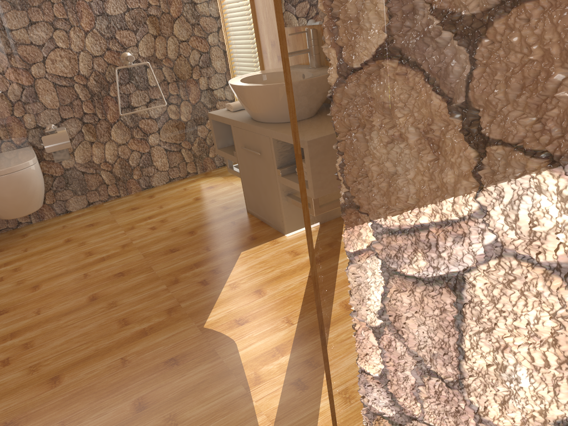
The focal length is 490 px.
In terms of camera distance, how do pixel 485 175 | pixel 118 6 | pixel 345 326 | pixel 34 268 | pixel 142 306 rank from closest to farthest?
1. pixel 485 175
2. pixel 345 326
3. pixel 142 306
4. pixel 34 268
5. pixel 118 6

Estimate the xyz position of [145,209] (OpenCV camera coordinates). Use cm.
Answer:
(-92, -2, 326)

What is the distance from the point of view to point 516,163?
0.34 metres

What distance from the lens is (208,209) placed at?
3085 millimetres

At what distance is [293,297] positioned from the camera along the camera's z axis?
203cm

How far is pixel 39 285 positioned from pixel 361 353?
7.45ft

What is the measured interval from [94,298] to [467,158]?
2.18 metres

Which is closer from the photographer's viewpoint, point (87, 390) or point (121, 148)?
point (87, 390)

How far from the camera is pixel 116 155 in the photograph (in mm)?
3433

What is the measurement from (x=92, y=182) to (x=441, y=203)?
10.9 ft

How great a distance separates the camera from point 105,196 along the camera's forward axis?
3.47 m

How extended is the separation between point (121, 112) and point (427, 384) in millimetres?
3236

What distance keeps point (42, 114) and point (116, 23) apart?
2.48 feet

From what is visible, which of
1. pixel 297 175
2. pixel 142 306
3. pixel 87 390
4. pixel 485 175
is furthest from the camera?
pixel 297 175

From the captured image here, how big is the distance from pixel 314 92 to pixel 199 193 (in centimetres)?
293

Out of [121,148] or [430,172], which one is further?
[121,148]

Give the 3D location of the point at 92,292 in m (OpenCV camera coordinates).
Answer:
(-0.90, 0.37, 2.32)

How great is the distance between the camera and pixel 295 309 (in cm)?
195

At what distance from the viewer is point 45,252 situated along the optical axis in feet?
9.31

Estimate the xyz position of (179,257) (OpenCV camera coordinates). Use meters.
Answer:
(-0.54, 0.23, 2.52)

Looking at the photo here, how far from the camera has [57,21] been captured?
3.04m

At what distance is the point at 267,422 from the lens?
1440 millimetres

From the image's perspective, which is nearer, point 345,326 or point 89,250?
point 345,326
